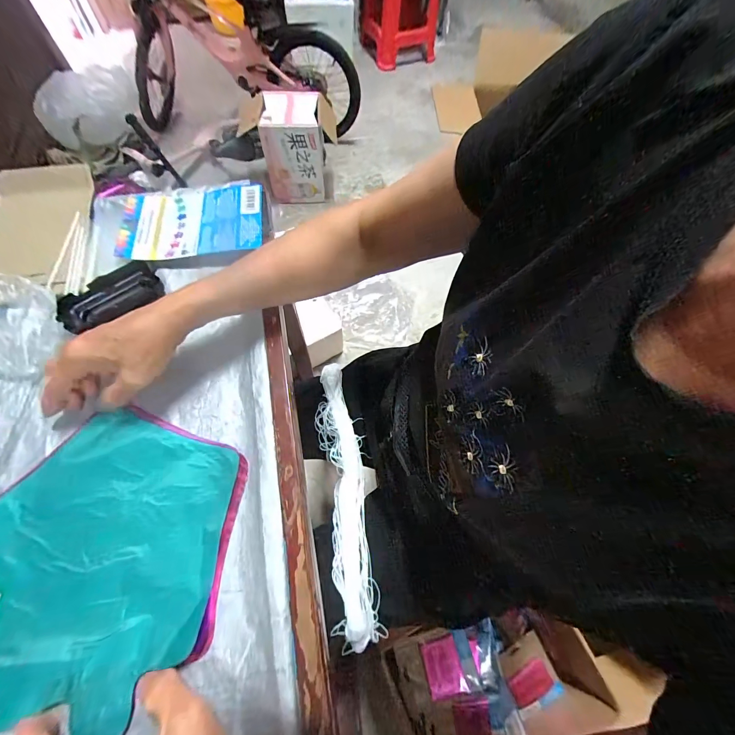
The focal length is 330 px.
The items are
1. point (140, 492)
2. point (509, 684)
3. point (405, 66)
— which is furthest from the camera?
point (405, 66)

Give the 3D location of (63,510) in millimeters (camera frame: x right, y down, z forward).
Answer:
(-293, 137, 315)

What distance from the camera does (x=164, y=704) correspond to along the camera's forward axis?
22.9 centimetres

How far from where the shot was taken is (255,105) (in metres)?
1.481

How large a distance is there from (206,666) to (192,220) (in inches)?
19.18

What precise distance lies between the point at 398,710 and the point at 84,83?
2125mm

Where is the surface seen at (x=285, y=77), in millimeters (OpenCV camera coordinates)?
(-333, -1186, 1334)

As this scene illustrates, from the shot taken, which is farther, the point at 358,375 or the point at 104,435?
the point at 358,375

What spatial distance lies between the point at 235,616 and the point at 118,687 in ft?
0.302

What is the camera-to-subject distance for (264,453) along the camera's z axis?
1.061 ft

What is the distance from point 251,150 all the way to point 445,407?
164.5 cm

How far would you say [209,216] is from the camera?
43.8cm

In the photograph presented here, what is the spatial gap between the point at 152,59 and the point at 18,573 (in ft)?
6.136

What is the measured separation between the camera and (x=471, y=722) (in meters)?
0.609

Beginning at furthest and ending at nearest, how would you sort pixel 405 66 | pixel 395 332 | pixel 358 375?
pixel 405 66 → pixel 395 332 → pixel 358 375

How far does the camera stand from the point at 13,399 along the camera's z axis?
345 millimetres

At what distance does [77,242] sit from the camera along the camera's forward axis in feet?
1.367

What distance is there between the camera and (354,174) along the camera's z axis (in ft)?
5.208

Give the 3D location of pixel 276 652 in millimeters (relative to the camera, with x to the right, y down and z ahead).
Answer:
(-74, 232, 266)

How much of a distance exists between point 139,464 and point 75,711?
0.603ft

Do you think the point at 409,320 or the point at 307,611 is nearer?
the point at 307,611

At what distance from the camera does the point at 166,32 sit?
4.009 feet
